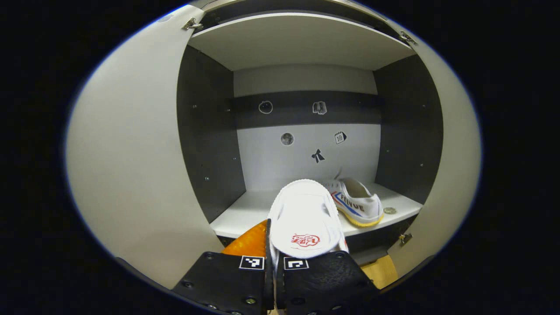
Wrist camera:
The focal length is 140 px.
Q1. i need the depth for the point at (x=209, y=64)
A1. 0.224 metres

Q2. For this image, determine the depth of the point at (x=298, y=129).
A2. 0.358 metres

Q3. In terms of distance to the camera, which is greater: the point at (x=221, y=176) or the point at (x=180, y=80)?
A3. the point at (x=221, y=176)

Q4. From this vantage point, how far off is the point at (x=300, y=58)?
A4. 0.279 metres

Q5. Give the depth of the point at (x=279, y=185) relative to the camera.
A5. 0.416 metres

